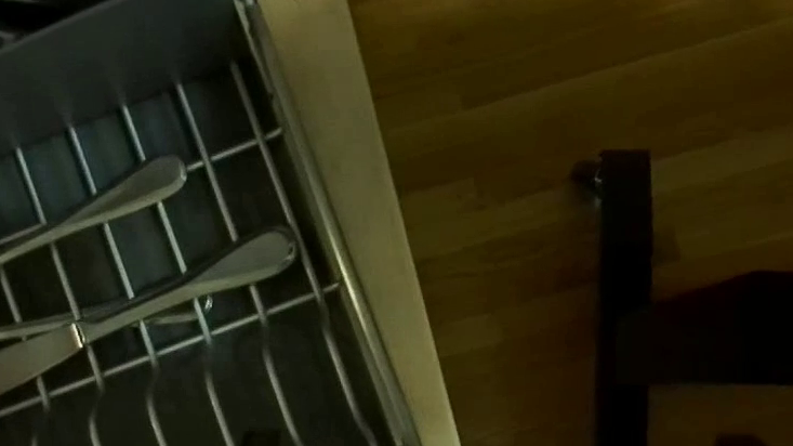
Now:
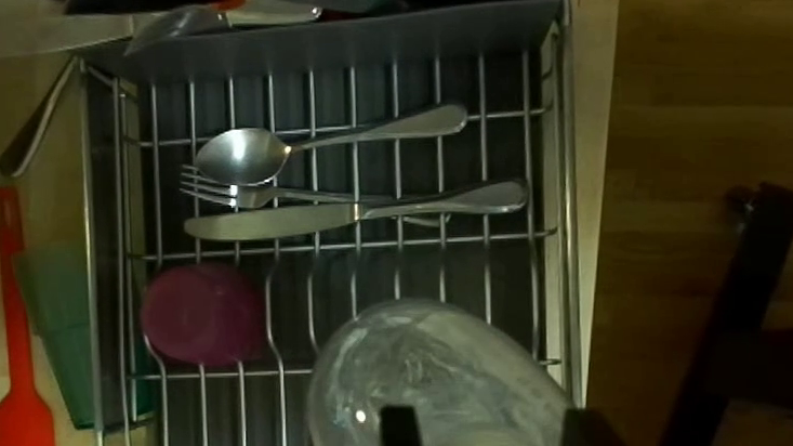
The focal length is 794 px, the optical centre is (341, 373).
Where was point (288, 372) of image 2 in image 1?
out of view
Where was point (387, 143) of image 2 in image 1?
[96, 232]
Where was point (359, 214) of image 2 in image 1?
[83, 336]
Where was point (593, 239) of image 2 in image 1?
[405, 270]
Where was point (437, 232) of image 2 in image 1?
[197, 326]
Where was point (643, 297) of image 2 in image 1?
[525, 303]
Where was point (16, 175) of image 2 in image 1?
out of view
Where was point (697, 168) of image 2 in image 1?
[533, 157]
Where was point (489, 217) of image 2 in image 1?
[257, 286]
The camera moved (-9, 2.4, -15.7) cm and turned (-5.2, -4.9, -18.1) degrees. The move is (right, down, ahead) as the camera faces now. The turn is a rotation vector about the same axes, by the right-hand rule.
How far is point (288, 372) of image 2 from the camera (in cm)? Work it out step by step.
Match in image 1: out of view, so can't triangulate
Depth by eye ≈ 57.5 cm
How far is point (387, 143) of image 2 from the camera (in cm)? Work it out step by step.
Match in image 1: (96, 232)
Lens distortion: small
Without the rotation = (96, 232) rotated by (5.2, 4.9, 18.1) degrees = (230, 101)
Shift in x = 230 − 387 = -157 px
Pixels from centre = 230 − 341 = -111 px
Depth = (focal length × move right − pixels from centre × move ahead) ÷ shift = (794 × (-9) − (-111) × (-15.7)) ÷ (-157) = (-7146 − 1742.7) ÷ (-157) = -8888.7 ÷ (-157) = 56.6 cm
